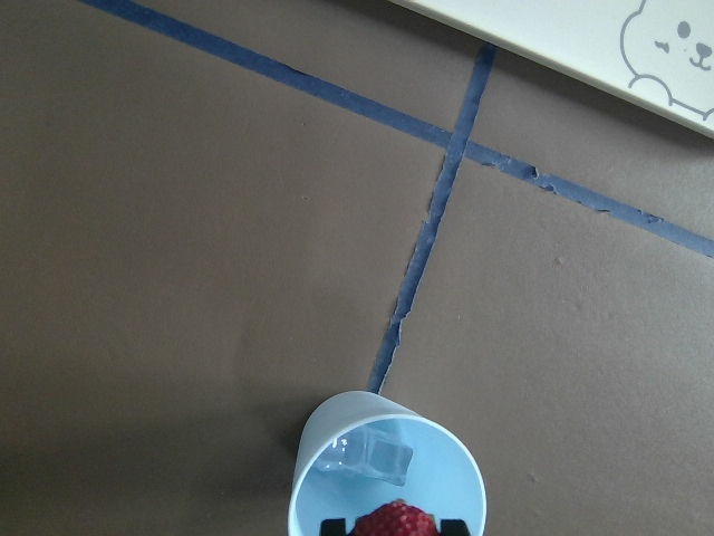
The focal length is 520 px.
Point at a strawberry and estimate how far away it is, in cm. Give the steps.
Pixel: (395, 518)
Opposite edges: (358, 518), (432, 518)
Span in pixels = 432 - 358 = 74 px
Actual span ≈ 2.3 cm
Depth = focal length × actual span / span in pixels = 520 × 2.3 / 74 = 16.2 cm
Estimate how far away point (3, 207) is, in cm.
24.9
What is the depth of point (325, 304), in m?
0.277
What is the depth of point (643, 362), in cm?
31.1
